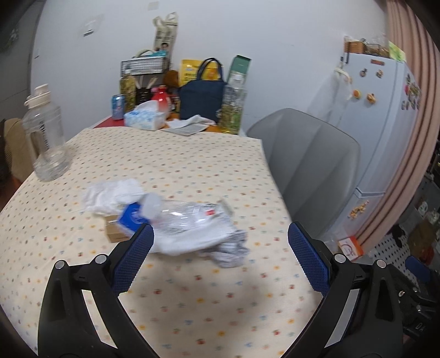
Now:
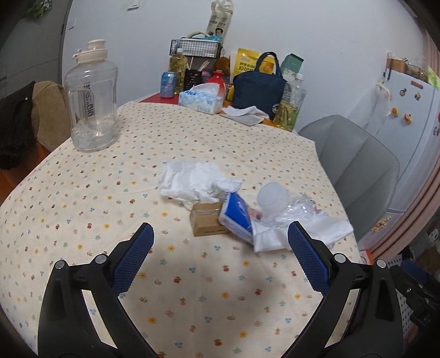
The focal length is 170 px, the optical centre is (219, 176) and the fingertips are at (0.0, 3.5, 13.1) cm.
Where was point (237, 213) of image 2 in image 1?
[130, 221]
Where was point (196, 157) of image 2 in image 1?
[127, 175]
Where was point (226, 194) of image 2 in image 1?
[125, 206]
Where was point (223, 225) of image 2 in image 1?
[122, 232]
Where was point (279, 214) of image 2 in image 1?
[168, 220]
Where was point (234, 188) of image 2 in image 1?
[132, 200]
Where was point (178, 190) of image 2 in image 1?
[96, 206]
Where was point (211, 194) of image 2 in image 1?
[117, 207]
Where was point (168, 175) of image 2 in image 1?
[91, 194]
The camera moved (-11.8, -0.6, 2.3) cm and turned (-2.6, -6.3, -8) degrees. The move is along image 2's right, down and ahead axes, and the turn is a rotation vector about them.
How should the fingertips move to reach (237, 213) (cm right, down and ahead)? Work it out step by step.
In image 1: (130, 221)
Lens distortion: too large to triangulate
Estimated depth ≈ 18.0 cm
Right of the camera = (x - centre x) · depth / focal length = (237 - 219) · 18.0 / 170 = 1.9 cm
Down from the camera = (y - centre y) · depth / focal length = (213 - 176) · 18.0 / 170 = 3.9 cm
Offset = (right, down, depth) - fingertips = (1.9, 3.9, 18.0) - (0.0, 3.5, 13.1) = (1.9, 0.4, 4.9) cm
Between the fingers? no
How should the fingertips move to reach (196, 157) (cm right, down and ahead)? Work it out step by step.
In image 1: (127, 175)
Lens distortion: too large to triangulate
Estimated depth ≈ 33.1 cm
Right of the camera = (x - centre x) · depth / focal length = (196 - 219) · 33.1 / 170 = -4.5 cm
Down from the camera = (y - centre y) · depth / focal length = (157 - 176) · 33.1 / 170 = -3.7 cm
Offset = (right, down, depth) - fingertips = (-4.5, -3.7, 33.1) - (0.0, 3.5, 13.1) = (-4.5, -7.2, 20.0) cm
Between the fingers? no
